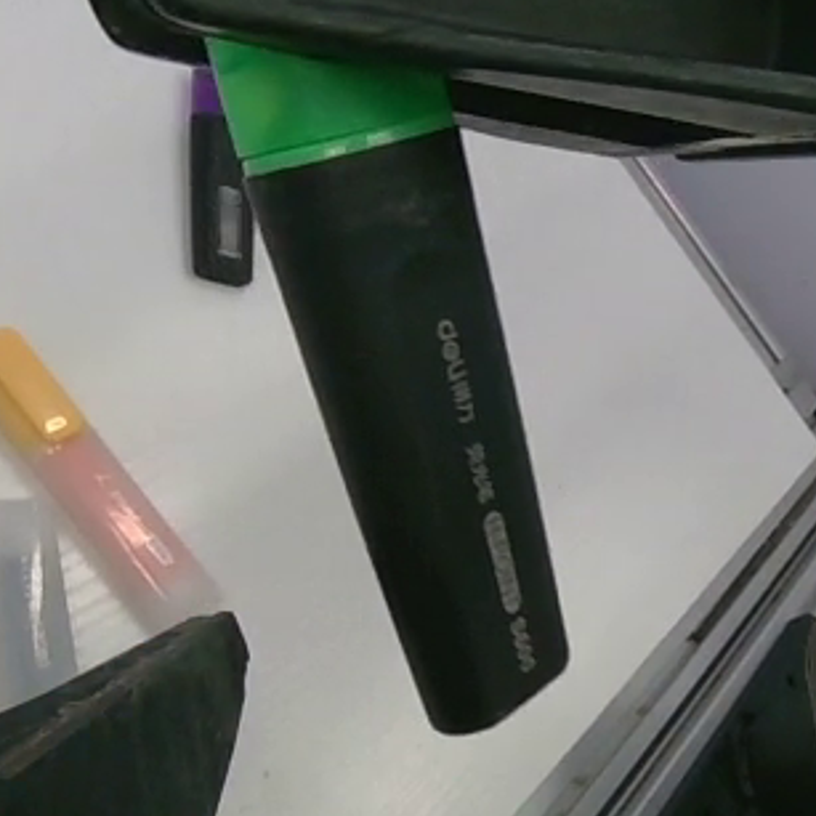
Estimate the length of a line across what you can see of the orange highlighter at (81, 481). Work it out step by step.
Real span ≈ 2.3 cm
Opposite edges: (57, 500), (114, 456)
Apparent span = sqrt((114 - 57)^2 + (500 - 456)^2) = 72 px
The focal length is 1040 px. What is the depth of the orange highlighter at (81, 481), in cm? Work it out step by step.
Distance = focal length * real span / apparent span = 1040 * 2.3 / 72 = 33.2 cm
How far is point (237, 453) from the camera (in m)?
0.39
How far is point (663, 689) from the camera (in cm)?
48.7
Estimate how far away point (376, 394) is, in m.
0.12
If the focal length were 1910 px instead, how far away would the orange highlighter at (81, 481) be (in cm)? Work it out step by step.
Distance = focal length * real span / apparent span = 1910 * 2.3 / 72 = 61.0 cm
